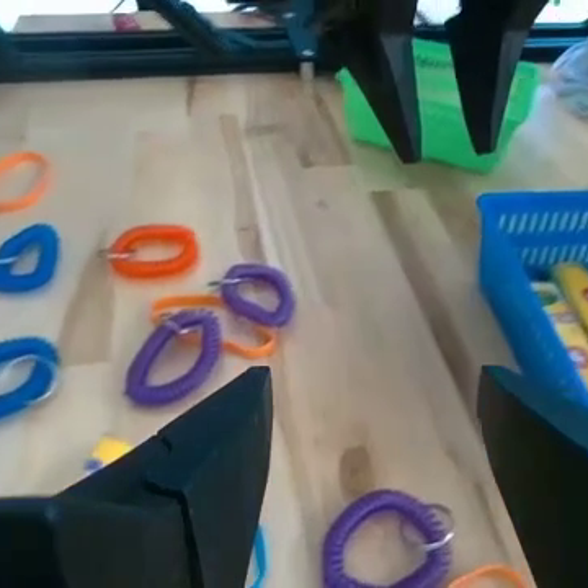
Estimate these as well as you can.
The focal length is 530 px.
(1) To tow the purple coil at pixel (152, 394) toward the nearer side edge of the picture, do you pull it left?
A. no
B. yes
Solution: B. yes
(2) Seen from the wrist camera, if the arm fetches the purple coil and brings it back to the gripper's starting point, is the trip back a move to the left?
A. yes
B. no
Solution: B. no
